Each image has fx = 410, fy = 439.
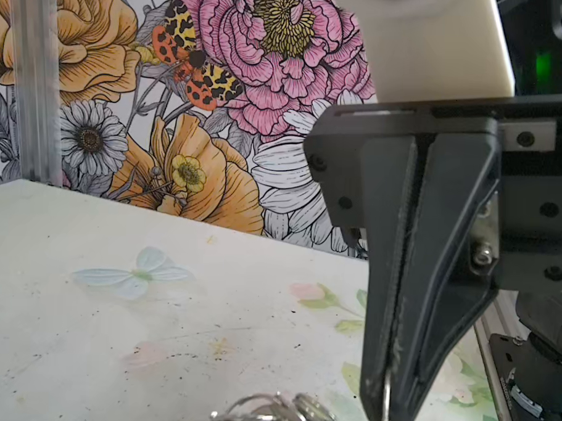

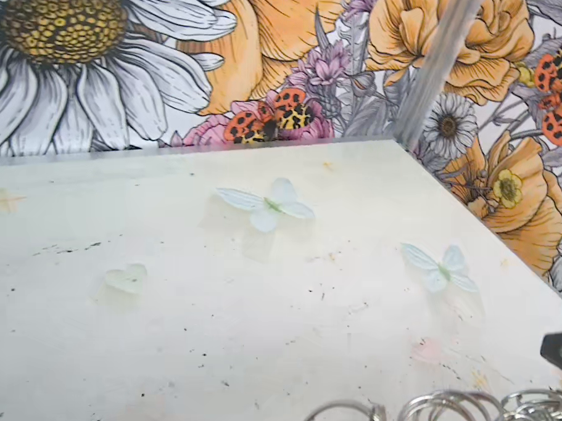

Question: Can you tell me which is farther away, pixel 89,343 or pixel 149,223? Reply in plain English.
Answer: Probably pixel 149,223.

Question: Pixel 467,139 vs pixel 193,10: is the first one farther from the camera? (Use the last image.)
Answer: Yes

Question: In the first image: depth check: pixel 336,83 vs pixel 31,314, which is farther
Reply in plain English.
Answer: It's pixel 336,83.

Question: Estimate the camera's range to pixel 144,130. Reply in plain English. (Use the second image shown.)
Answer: About 58.8 cm from the camera.

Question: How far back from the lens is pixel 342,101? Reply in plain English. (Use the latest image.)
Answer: 71.9 cm from the camera.

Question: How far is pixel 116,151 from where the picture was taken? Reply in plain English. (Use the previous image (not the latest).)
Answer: Roughly 79.6 cm.

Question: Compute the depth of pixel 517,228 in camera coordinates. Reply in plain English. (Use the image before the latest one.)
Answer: About 14.0 cm.

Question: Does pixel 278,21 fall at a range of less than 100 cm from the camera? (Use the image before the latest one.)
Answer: Yes

